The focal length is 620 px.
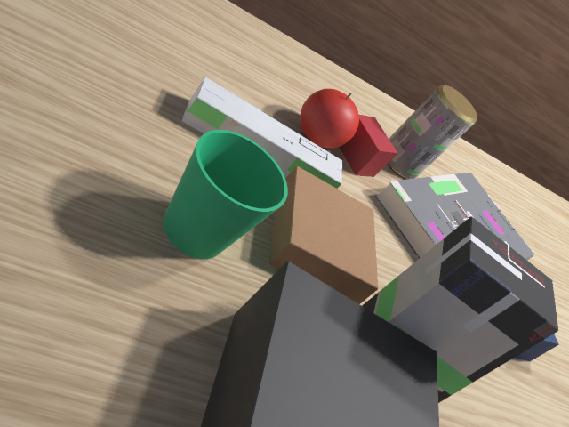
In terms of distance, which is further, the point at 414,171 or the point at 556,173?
the point at 556,173

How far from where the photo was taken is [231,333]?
493 mm

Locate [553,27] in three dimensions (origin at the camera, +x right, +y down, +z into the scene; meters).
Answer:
(0.451, -0.313, 1.033)

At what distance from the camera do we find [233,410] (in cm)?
39.4

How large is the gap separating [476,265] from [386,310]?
10.0 cm

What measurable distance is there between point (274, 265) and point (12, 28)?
1.092ft

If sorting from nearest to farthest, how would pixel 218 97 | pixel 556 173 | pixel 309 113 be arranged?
pixel 218 97 → pixel 309 113 → pixel 556 173

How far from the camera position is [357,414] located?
0.412m

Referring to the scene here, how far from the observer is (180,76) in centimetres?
69.1

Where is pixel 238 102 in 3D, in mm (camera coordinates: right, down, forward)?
(-49, -118, 656)

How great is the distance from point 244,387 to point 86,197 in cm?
21.4

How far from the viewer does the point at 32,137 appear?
1.678 feet

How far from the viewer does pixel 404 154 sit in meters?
0.819

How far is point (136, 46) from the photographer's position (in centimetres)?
67.8

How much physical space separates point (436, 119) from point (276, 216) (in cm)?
28.4

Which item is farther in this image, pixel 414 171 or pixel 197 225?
pixel 414 171

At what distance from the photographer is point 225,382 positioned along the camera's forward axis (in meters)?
0.439

